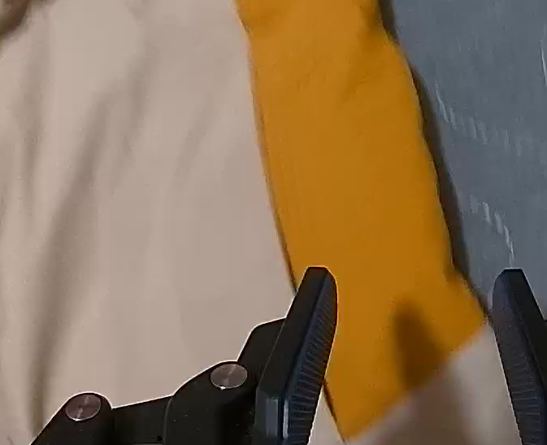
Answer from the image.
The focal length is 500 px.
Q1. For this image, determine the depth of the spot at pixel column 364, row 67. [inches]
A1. 8.4in

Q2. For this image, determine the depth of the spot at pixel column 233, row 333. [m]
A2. 0.221m

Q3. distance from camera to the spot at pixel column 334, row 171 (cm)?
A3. 21.2cm

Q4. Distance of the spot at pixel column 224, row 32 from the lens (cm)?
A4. 26.4cm

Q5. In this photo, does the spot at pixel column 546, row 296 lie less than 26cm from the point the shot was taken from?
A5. Yes

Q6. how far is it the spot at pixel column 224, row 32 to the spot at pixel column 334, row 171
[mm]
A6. 111mm

